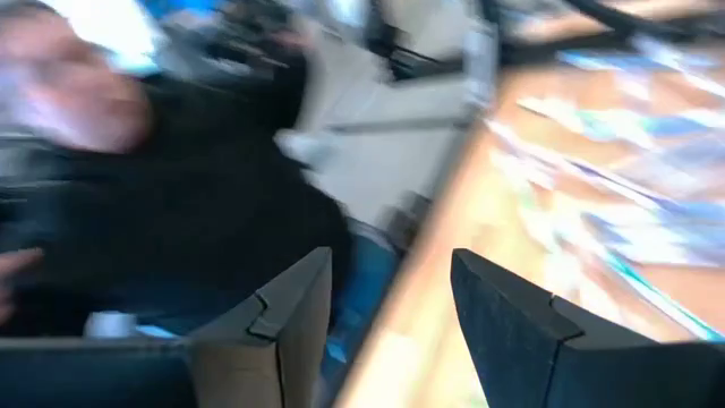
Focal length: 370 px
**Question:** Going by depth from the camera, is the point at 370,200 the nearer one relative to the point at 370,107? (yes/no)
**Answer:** Yes

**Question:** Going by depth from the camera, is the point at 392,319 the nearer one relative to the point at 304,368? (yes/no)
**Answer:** No

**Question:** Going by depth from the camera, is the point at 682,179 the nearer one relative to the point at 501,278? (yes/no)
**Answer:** No

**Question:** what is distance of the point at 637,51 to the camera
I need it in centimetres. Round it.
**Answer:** 57

